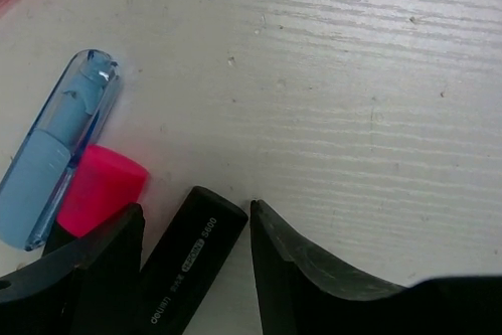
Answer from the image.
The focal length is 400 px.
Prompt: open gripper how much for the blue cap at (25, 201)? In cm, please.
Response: 2.1 centimetres

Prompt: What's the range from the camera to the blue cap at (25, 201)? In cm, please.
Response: 15.6 centimetres

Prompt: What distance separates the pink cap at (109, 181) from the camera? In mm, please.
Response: 149 millimetres

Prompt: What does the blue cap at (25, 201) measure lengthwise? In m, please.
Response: 0.085 metres

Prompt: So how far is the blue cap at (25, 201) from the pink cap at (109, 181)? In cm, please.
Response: 3.7 centimetres

